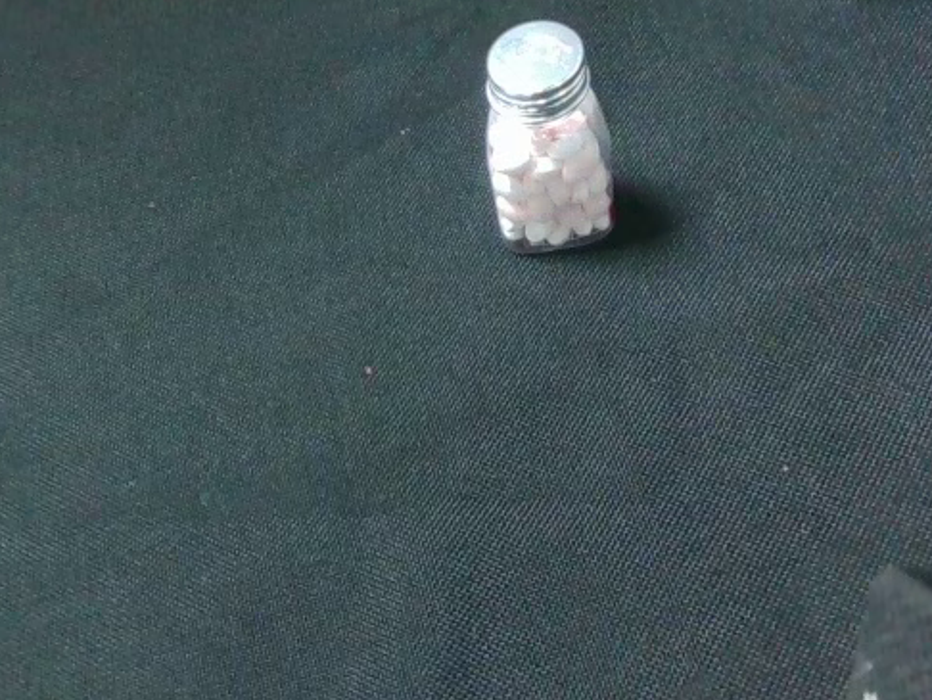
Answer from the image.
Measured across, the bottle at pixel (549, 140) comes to 4.2 centimeters.
